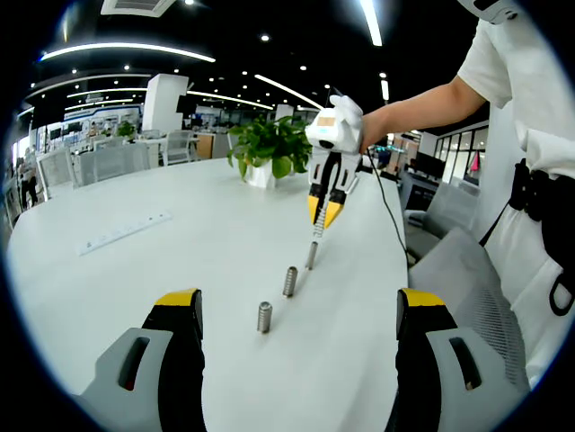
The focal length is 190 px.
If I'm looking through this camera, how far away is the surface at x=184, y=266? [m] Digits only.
0.290
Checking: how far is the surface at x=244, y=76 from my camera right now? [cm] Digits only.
456.0
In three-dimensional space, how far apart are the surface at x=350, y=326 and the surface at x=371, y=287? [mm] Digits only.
110
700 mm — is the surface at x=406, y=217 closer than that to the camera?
No.
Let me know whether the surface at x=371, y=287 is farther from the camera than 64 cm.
No.
